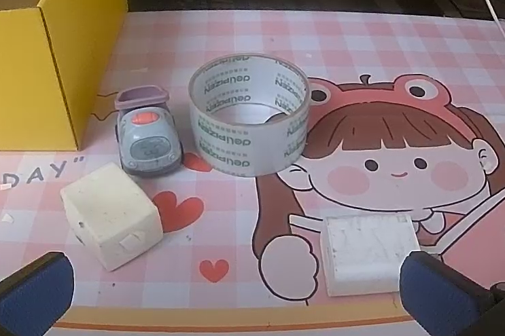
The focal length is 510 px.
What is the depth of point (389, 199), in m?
0.322
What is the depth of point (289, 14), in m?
0.501
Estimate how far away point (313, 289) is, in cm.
27.3
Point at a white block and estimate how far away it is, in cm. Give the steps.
Position in the image: (113, 218)
Endpoints: (76, 236), (145, 195)
Span in pixels = √((145 - 76)² + (236 - 195)²) = 80 px
True span ≈ 4.7 cm
Depth = focal length · true span / span in pixels = 510 · 4.7 / 80 = 30.0 cm
